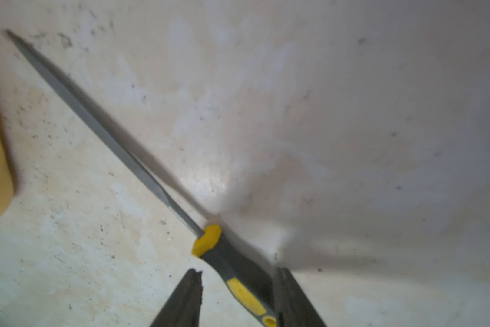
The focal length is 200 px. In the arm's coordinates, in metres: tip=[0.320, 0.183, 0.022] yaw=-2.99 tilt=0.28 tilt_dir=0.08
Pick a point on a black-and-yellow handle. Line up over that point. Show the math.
Black-and-yellow handle: pixel (247, 280)
Going straight down, the gripper lands at: (240, 268)
Offset right in the image ≈ 0.004 m
Offset up in the image ≈ -0.007 m
Image right, in the arm's axes = (cos(yaw), sin(yaw)) = (cos(-2.99), sin(-2.99)) = (-0.989, -0.151)
Image up, in the arm's axes = (-sin(yaw), cos(yaw)) = (0.151, -0.989)
Move = offset right * image right + offset up * image up = 0.004 * (-0.989, -0.151) + (-0.007) * (0.151, -0.989) = (-0.005, 0.006) m
Goal = tip + move = (0.320, 0.183) + (-0.005, 0.006) = (0.315, 0.189) m
Distance to move = sqrt((-0.005)^2 + 0.006^2) = 0.008 m
Lined up before the move (within 0.02 m)? 0.008 < 0.02, so yes
